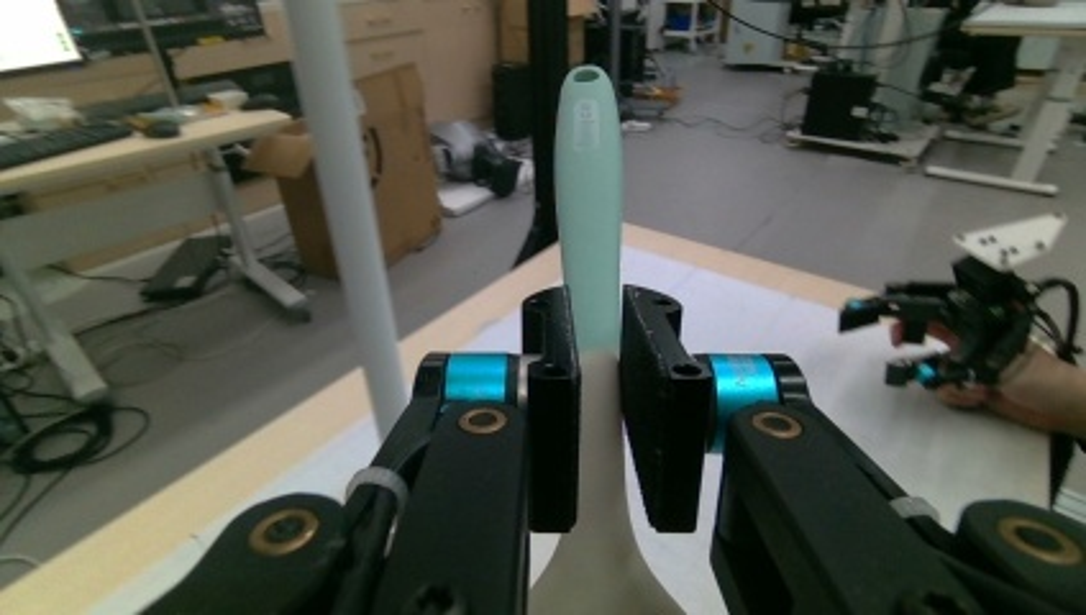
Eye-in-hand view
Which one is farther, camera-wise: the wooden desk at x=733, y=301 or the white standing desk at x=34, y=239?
Of the pair the wooden desk at x=733, y=301 and the white standing desk at x=34, y=239, the one farther out is the white standing desk.

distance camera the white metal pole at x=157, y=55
The distance between the lens and the white metal pole at x=157, y=55 is 153.2 cm.

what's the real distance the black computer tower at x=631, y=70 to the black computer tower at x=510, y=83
The vector from the black computer tower at x=631, y=70 to the black computer tower at x=510, y=83 has a length of 141.0 cm.

